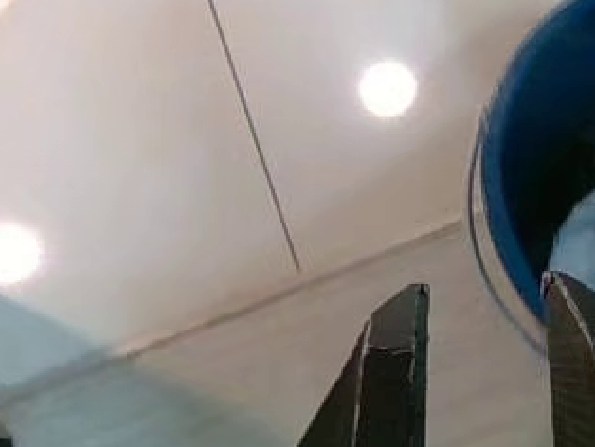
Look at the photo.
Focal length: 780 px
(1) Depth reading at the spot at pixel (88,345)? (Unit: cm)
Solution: 82.7 cm
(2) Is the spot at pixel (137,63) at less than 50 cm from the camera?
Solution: No
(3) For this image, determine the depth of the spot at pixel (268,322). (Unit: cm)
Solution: 78.1 cm
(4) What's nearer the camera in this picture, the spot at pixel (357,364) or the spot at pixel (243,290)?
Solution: The spot at pixel (357,364)
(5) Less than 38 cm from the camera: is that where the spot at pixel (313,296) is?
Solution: No
